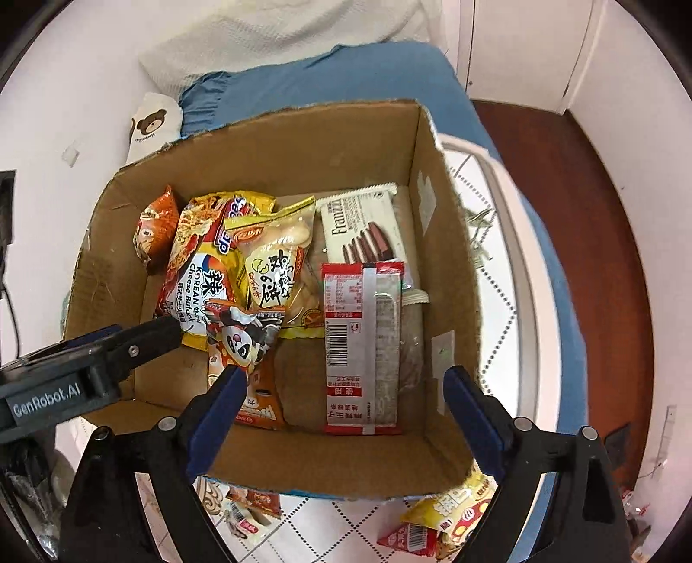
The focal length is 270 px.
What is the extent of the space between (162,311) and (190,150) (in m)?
0.154

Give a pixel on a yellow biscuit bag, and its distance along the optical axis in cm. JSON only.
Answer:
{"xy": [277, 260], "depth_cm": 20.0}

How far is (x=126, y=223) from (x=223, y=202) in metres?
0.135

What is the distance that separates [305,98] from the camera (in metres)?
0.785

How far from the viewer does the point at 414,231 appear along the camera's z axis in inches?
8.65

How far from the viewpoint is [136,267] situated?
24.7cm

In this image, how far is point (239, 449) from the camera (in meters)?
0.143

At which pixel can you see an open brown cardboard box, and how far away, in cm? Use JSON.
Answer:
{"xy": [302, 143], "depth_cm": 19.8}

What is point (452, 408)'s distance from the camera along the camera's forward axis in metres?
0.096

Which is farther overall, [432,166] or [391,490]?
[432,166]

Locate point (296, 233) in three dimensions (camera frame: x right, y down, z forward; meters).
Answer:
(-0.038, -0.046, 0.205)

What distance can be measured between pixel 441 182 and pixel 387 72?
98.1cm

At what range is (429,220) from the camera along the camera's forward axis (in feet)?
0.589

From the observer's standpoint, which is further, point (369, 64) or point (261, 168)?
point (369, 64)

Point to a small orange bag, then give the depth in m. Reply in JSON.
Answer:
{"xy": [155, 225], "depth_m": 0.222}

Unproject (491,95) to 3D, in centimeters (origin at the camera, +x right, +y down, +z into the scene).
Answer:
(92.8, -124.0, 115.0)

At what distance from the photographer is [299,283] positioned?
20.6cm

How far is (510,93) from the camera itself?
3.581 feet

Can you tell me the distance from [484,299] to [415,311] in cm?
6.3

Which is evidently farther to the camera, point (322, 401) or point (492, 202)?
point (492, 202)
